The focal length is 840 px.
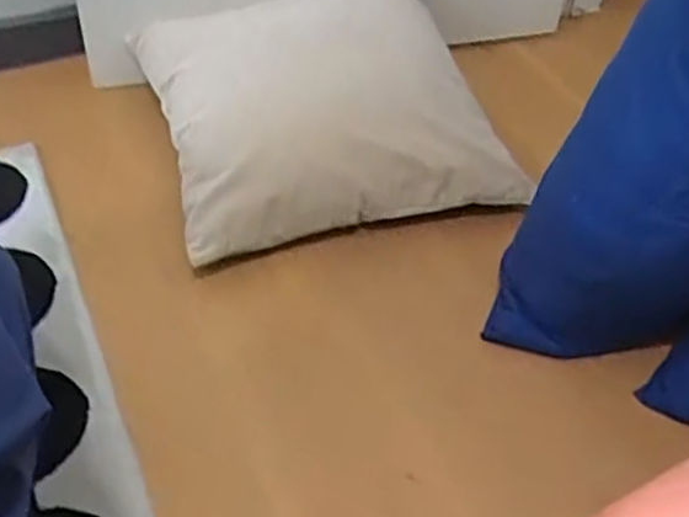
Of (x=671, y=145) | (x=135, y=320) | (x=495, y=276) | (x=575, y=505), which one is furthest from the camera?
(x=495, y=276)

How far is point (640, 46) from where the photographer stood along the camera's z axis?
75.2 cm

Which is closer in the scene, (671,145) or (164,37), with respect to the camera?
(671,145)

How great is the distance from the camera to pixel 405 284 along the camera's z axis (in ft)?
3.361

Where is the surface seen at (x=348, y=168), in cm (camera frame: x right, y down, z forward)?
(0.5, -11.3, 104.3)

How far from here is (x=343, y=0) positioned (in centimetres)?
111.0

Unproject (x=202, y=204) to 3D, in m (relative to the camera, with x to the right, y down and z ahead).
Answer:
(-0.173, -0.065, 1.015)

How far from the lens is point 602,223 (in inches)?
32.89

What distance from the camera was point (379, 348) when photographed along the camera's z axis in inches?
36.73

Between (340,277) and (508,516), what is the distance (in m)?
0.321

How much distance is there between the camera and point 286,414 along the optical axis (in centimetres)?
86.4

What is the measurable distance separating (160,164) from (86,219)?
13.0cm

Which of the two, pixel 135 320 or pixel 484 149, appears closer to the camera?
pixel 135 320

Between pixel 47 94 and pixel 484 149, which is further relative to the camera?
pixel 47 94

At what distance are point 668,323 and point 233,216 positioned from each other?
0.507 metres

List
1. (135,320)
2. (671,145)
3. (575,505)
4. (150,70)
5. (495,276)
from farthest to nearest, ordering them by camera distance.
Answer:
(150,70)
(495,276)
(135,320)
(575,505)
(671,145)

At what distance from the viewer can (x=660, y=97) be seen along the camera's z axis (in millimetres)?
758

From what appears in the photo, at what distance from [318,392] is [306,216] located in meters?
0.236

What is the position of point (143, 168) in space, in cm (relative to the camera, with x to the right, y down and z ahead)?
(-28.7, -12.9, 118.5)

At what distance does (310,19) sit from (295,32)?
3.6 centimetres

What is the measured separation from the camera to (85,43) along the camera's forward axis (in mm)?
1260

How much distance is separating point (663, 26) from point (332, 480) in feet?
1.703

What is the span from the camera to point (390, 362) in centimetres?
92.8
